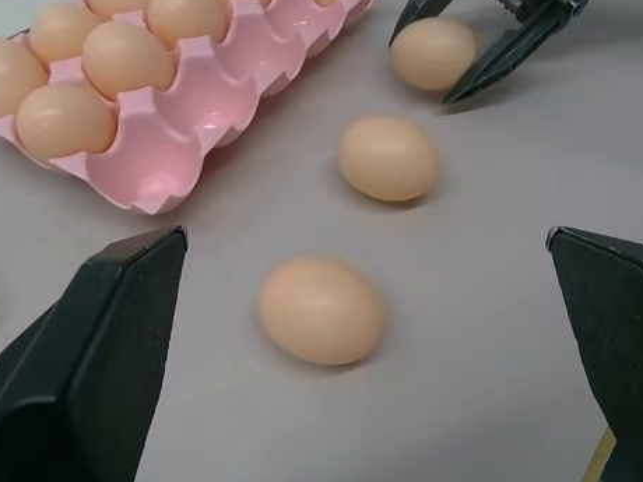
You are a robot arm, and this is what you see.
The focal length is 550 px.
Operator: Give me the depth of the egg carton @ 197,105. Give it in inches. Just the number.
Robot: 10.6
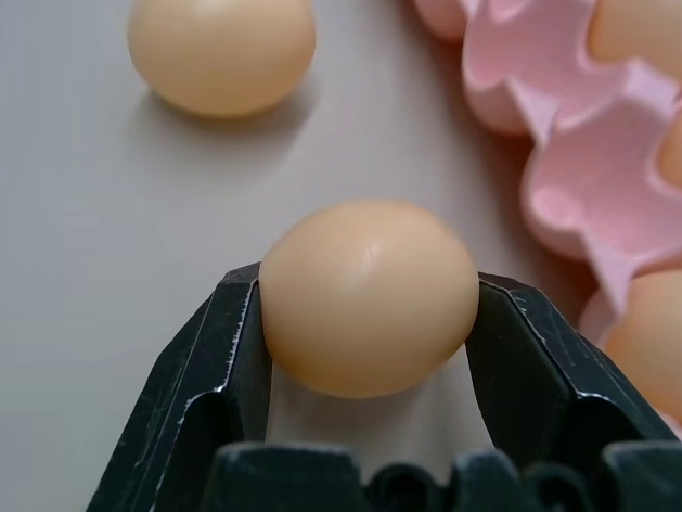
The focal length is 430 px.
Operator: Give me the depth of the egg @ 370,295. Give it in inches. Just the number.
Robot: 2.9
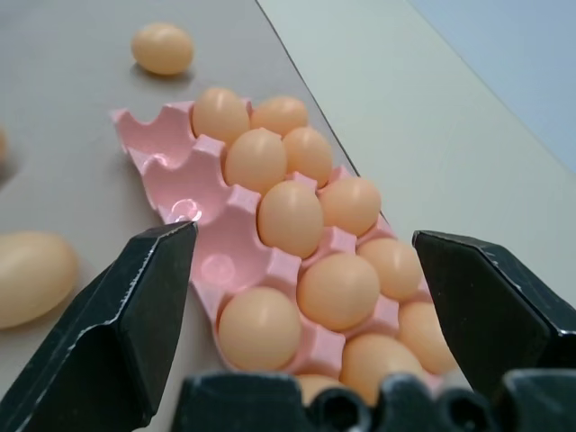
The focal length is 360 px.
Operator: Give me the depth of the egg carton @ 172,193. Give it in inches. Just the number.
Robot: 8.3
